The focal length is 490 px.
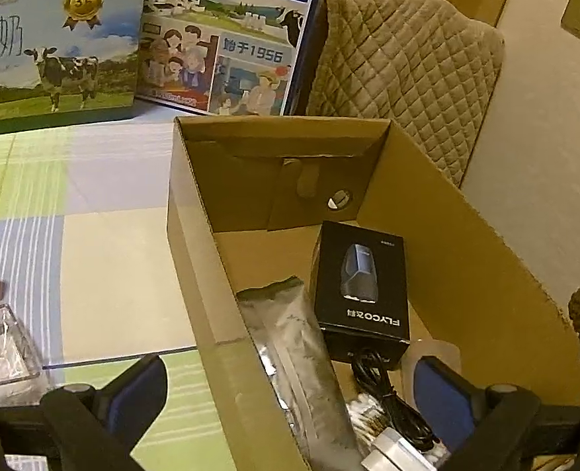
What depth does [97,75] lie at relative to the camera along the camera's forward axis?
1.761ft

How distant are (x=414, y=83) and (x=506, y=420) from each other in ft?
2.57

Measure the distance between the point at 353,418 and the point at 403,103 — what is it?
60.8cm

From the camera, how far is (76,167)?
0.51 metres

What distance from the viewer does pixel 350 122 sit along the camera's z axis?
17.36 inches

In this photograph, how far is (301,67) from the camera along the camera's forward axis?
1.909 ft

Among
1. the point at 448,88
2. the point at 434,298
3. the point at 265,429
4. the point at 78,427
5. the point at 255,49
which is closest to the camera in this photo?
the point at 78,427

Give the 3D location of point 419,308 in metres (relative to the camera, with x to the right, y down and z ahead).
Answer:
(0.121, 0.068, 0.447)

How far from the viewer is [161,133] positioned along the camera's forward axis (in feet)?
1.95

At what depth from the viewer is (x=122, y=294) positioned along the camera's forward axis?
1.308ft

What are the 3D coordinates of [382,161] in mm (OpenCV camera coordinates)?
(92, -73, 482)

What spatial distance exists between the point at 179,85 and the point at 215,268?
16.33 inches

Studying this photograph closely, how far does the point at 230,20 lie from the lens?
55.4 centimetres

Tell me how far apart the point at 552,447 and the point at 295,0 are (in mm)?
546

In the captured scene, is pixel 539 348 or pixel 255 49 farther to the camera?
pixel 255 49

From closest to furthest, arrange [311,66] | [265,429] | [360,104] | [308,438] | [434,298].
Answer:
[265,429], [308,438], [434,298], [311,66], [360,104]

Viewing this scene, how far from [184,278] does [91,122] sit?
1.011ft

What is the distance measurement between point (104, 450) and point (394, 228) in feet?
1.40

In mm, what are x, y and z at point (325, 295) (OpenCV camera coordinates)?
(28, 47, 386)

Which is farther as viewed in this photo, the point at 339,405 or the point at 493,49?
the point at 493,49

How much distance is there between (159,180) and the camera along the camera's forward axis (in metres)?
0.52

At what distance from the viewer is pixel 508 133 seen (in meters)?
0.86

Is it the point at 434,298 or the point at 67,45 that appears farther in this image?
the point at 67,45
